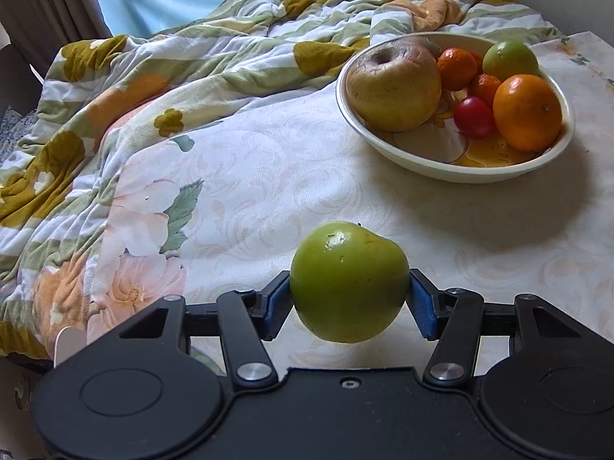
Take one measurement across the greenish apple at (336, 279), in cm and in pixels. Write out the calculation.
Actual size ≈ 4.6 cm
Edges: (293, 259), (399, 310)
Size in the image = √((399 - 293)² + (310 - 259)²) = 118 px
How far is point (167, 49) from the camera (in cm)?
65.6
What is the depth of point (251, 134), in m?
0.279
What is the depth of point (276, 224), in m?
0.218
